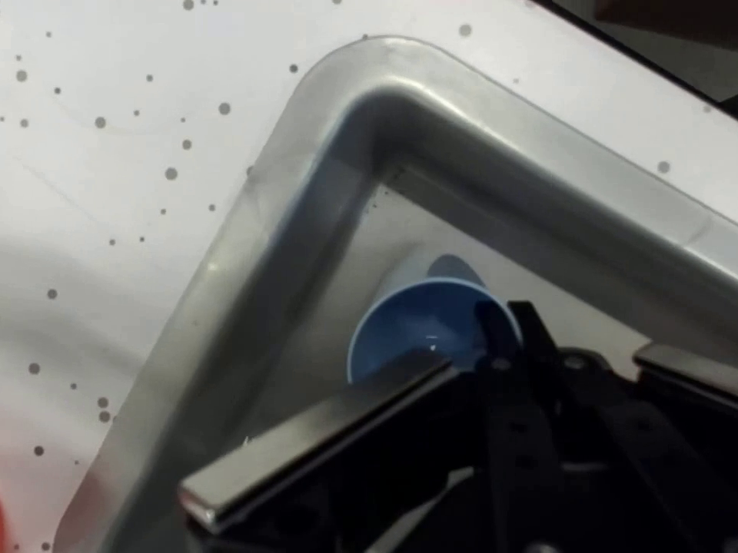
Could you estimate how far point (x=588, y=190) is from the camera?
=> 5.8 in.
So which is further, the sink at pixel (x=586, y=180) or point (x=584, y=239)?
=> Point (x=584, y=239).
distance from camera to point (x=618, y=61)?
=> 5.7 in.
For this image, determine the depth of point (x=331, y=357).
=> 8.6 in.
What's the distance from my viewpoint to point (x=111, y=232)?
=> 6.5 in.
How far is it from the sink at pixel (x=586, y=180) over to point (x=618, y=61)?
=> 1.3 in.
